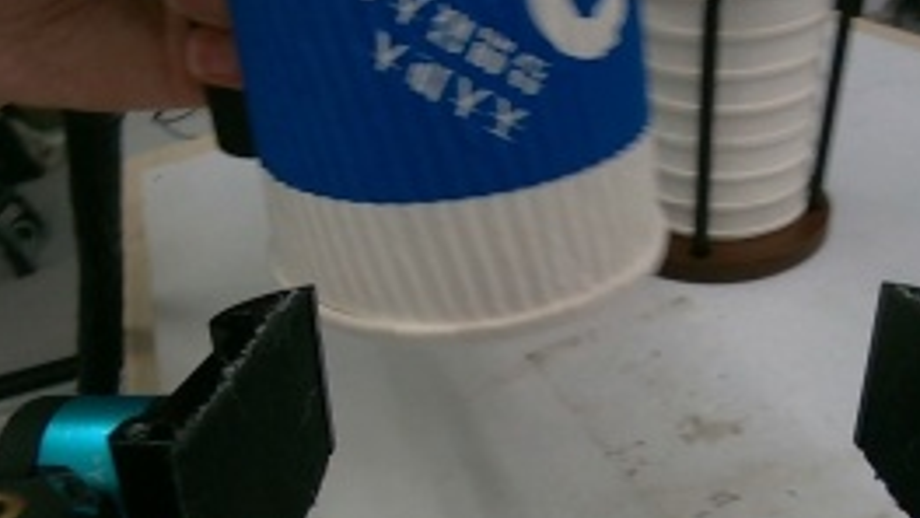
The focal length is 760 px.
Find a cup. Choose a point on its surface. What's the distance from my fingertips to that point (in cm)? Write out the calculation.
Where the fingertips would meet: pixel (595, 431), depth: about 11.2 cm
Cup: pixel (439, 113), depth: about 10.7 cm
Ahead = object depth - fingertip depth = 10.7 - 11.2 = -0.5 cm
Right of the fingertips: about -2.2 cm
Down from the fingertips: about -4.5 cm
Straight-line distance = sqrt(ahead^2 + right^2 + down^2) = sqrt((-0.5)^2 + (-2.2)^2 + (-4.5)^2) = 5.0 cm
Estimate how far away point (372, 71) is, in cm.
10.5
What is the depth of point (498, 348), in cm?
31.0
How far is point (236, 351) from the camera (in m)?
0.09
